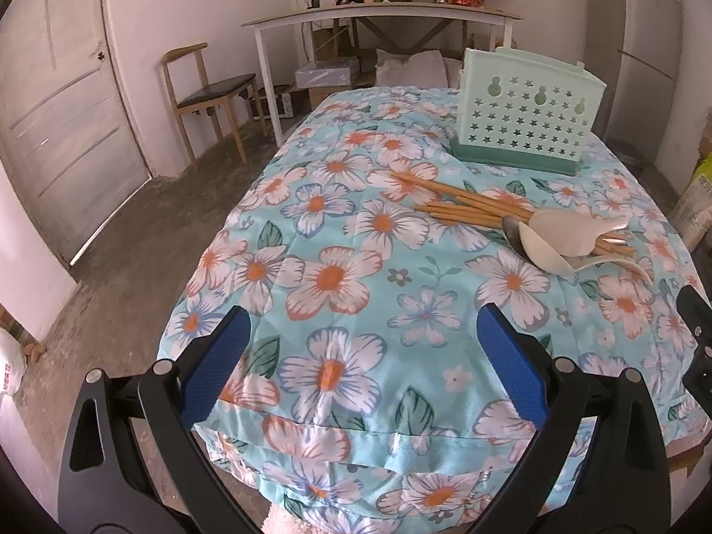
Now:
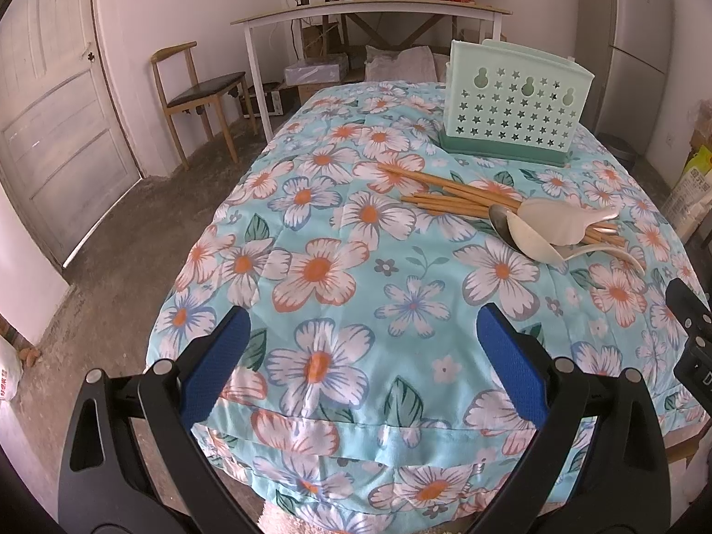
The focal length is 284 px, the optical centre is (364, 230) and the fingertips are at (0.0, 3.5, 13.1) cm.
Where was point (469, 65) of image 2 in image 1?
[483, 73]
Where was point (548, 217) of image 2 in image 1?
[559, 228]
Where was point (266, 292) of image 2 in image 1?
[279, 300]
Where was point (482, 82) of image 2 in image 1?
[496, 91]
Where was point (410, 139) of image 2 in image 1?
[423, 147]
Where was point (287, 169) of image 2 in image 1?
[300, 175]
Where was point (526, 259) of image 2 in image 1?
[537, 270]
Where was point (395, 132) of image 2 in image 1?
[408, 139]
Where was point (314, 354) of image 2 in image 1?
[327, 362]
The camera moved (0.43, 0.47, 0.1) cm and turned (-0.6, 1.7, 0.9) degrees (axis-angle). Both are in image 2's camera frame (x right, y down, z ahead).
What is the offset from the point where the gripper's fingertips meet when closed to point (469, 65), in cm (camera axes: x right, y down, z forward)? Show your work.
Match in image 1: (483, 73)
Lens distortion: too large to triangulate
Estimated depth ≈ 24.8 cm
Right of the camera ≈ 11.1 cm
Down from the camera ≈ -17.4 cm
Offset = (right, down, depth) - fingertips = (11.1, -17.4, 24.8) - (0.0, 3.5, 13.1) = (11.1, -20.9, 11.7) cm
Between the fingers? no
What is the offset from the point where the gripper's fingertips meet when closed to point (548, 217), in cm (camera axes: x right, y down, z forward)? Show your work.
Match in image 1: (559, 228)
Lens distortion: too large to triangulate
Estimated depth ≈ 20.8 cm
Right of the camera ≈ 15.9 cm
Down from the camera ≈ -1.1 cm
Offset = (right, down, depth) - fingertips = (15.9, -1.1, 20.8) - (0.0, 3.5, 13.1) = (15.9, -4.6, 7.7) cm
Between the fingers? no
